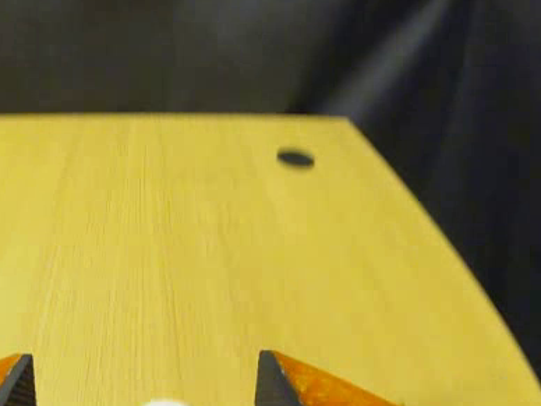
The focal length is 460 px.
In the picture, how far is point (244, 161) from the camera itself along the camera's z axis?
62.4cm

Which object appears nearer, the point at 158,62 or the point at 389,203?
the point at 389,203

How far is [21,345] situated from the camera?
29.4 centimetres

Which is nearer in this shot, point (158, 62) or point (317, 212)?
point (317, 212)

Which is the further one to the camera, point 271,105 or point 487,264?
point 487,264

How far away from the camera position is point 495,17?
2.523ft

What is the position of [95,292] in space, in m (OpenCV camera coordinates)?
(-0.150, 0.092, 0.365)

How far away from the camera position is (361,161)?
68.9cm

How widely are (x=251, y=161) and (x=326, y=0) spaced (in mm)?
368

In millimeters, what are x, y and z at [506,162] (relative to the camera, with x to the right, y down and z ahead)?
(505, -84, 844)

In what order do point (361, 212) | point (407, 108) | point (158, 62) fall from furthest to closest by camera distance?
1. point (407, 108)
2. point (158, 62)
3. point (361, 212)

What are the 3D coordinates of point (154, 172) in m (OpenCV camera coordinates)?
(-0.148, -0.045, 0.557)

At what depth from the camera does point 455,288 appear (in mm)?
461

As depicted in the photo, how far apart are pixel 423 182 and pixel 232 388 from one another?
888 millimetres

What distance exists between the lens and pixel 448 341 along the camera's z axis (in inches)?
15.51

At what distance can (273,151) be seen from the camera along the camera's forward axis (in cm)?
66.6

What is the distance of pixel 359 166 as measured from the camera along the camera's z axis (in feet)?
2.187

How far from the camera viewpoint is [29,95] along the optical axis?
64.5cm

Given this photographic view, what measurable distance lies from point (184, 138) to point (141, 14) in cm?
24.0

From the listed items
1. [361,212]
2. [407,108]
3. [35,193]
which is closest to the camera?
[35,193]

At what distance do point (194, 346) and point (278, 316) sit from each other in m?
0.083

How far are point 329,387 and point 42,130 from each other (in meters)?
0.639

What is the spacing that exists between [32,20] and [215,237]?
48.5 centimetres
